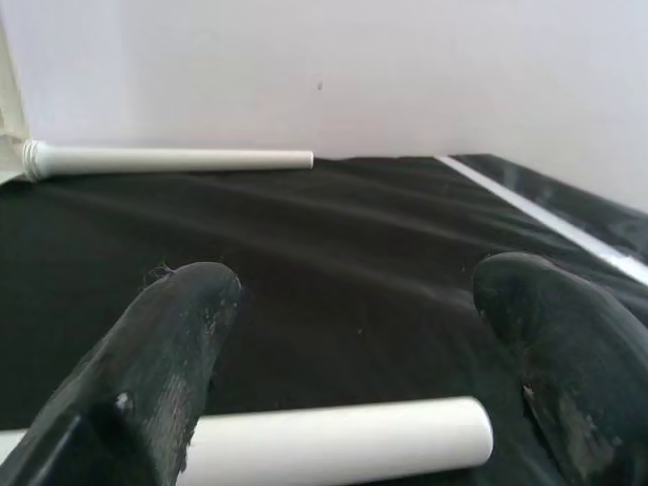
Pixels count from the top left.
Am I right that point [187, 442] is closer to the camera than point [493, 210], or not? Return a boolean.

true

Am I right that point [320, 329] is closer to the camera than point [492, 313], or not? Return a boolean.

false

Am I right that point [171, 344] is closer to the camera than point [191, 162], or not? Return a boolean.

true

So how far away from us is point [142, 326] in this picture in centimetres?

about 6.5 centimeters

How far do you reckon point [187, 442] is from point [171, 344] in centimetres?

about 2.2 centimeters

I need the actual distance from point [493, 210] to point [492, 313], not the on-screen one. Report lengths in centimetres.

about 53.0 centimeters

